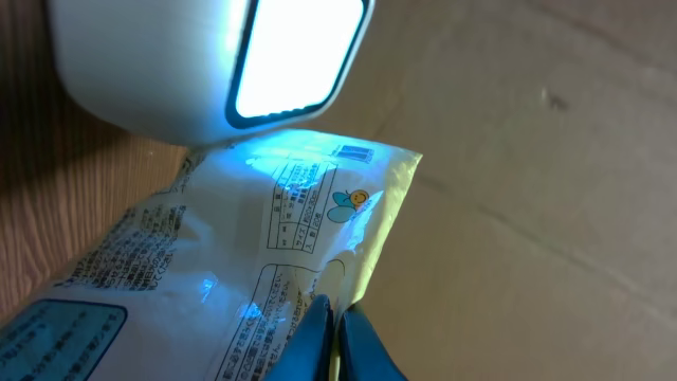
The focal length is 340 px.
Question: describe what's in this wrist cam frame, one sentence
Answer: A gripper is at a white plastic packet with Japanese text, under a white device with a brightly glowing window, with a brown cardboard-like surface on the right.

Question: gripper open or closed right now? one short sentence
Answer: The gripper is closed, with its fingertips together on the edge of the packet.

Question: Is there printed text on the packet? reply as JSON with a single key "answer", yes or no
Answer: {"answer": "yes"}

Question: Which one is more distant from the lens: the spot at pixel (107, 92) or the spot at pixel (497, 247)?
Answer: The spot at pixel (497, 247)

Question: Let me know the depth of the scanner @ (212, 64).
Answer: 12.6 cm

Question: Compared with the spot at pixel (117, 283), is the spot at pixel (157, 88) closer to the camera? Answer yes or no.
Answer: No

